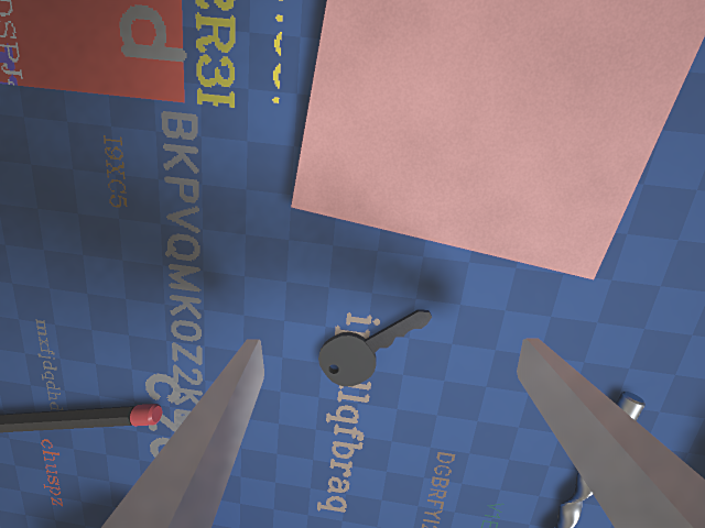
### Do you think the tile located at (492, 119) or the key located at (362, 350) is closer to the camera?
tile

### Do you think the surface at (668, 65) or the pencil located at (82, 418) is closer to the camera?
surface at (668, 65)

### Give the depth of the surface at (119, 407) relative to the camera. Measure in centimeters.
14.4

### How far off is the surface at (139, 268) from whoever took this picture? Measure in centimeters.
12.9

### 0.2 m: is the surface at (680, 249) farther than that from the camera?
no

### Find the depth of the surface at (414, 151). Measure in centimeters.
10.2

